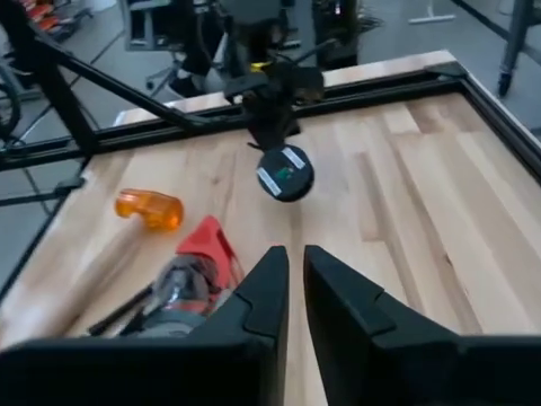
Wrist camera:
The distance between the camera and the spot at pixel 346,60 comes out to 261.5 cm.
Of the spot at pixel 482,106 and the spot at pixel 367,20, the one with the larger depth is the spot at pixel 367,20.
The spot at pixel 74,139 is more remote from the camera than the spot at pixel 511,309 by 37.1 cm.
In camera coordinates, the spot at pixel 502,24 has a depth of 269.7 cm.
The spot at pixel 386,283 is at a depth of 40.5 cm.
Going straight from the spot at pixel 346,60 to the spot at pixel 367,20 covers 89.9 cm.
